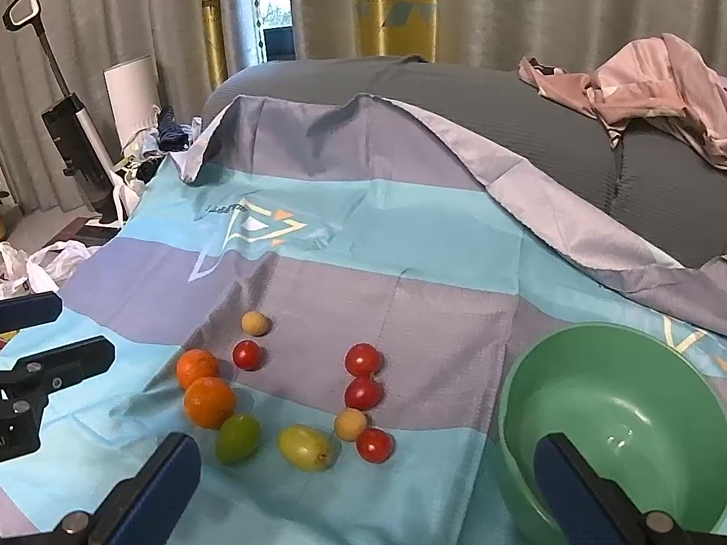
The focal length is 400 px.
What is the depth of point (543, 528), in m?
0.193
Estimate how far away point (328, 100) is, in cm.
56.4
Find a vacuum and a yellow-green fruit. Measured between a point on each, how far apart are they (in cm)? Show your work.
Vacuum: pixel (70, 119), depth ≈ 93.8 cm
Yellow-green fruit: pixel (307, 448), depth ≈ 28.4 cm
Difference across the image ≈ 125.4 cm
Depth difference = 93.8 - 28.4 = 65.4 cm
Straight-line distance = √(difference across the image² + depth difference²) = √(125.4² + 65.4²) = 141.4 cm
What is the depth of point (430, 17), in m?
0.799
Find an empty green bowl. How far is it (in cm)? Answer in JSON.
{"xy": [632, 393], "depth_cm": 30.2}
